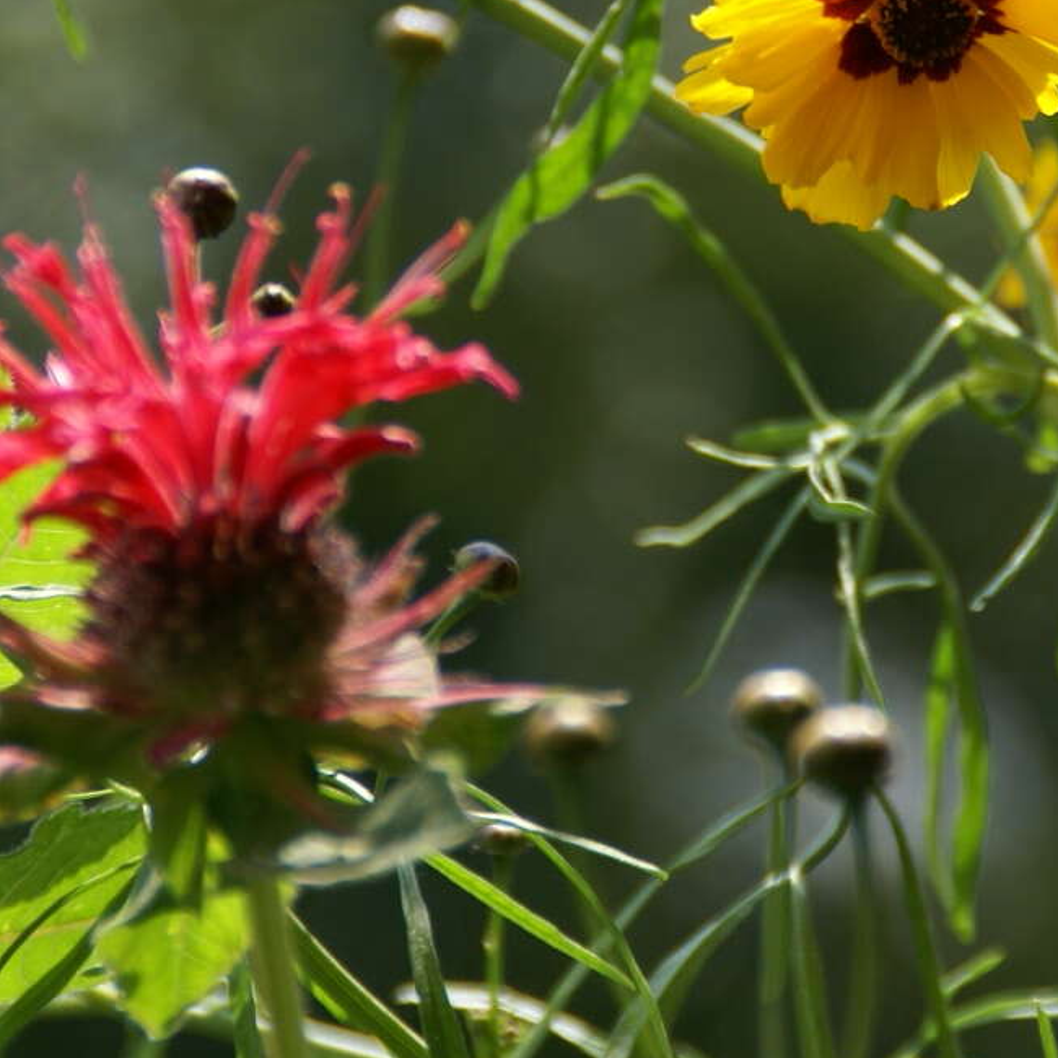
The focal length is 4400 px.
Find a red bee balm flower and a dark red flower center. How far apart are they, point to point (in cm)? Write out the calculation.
Red bee balm flower: at (217, 484), depth ≈ 34.2 cm
Dark red flower center: at (220, 616), depth ≈ 33.3 cm
Difference in the image plane ≈ 0.9 cm
Depth difference = 34.2 − 33.3 = 0.9 cm
Total distance = √(difference in the image plane² + depth difference²) = √(0.9² + 0.9²) = 1.3 cm
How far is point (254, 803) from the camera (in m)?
0.333
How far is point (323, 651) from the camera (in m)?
0.334
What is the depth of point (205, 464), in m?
0.343
